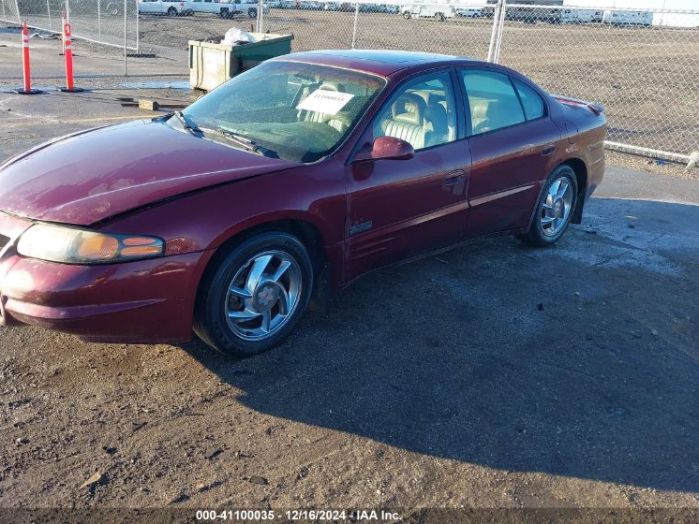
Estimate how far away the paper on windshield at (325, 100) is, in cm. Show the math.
Edge pixels: (297, 108), (354, 94)
Actual size ≈ 38.8 cm
Size in the image = √((354 − 297)² + (108 − 94)²) = 59 px
Focal length ≈ 650 px
Depth = focal length × actual size ÷ size in the image = 650 × 38.8 ÷ 59 = 427.5 cm
